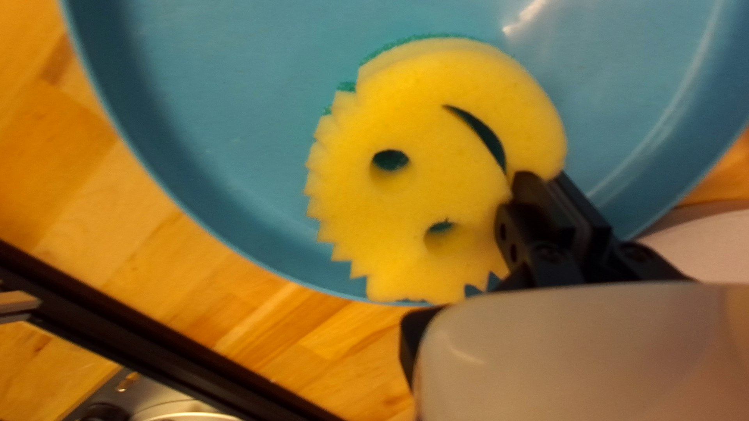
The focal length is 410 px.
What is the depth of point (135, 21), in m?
0.150
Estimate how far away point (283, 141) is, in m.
0.181
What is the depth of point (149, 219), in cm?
20.2
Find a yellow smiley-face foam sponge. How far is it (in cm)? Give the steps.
Location: (407, 189)
Endpoints: (366, 285), (491, 46)
Size in pixels = √((491 − 366)² + (285 − 46)²) = 270 px
Physical size ≈ 10.2 cm
Depth = focal length × physical size ÷ size in pixels = 410 × 10.2 ÷ 270 = 15.5 cm
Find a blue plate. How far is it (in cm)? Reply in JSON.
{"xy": [217, 72], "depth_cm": 16.3}
